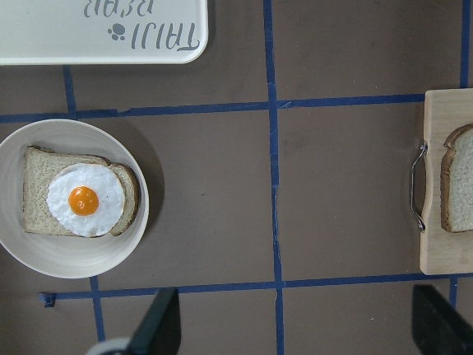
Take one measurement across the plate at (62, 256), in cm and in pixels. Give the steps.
Actual size ~ 19.7 cm
Edge pixels: (74, 121), (74, 277)
Size in the image = 277 - 121 = 156 px
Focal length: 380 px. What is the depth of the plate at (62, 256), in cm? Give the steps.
Depth = focal length * actual size / size in the image = 380 * 19.7 / 156 = 48.0 cm
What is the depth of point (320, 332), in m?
0.52
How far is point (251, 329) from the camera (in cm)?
52.1
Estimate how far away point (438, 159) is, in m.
0.47
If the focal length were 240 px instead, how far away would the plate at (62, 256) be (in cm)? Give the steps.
Depth = focal length * actual size / size in the image = 240 * 19.7 / 156 = 30.3 cm
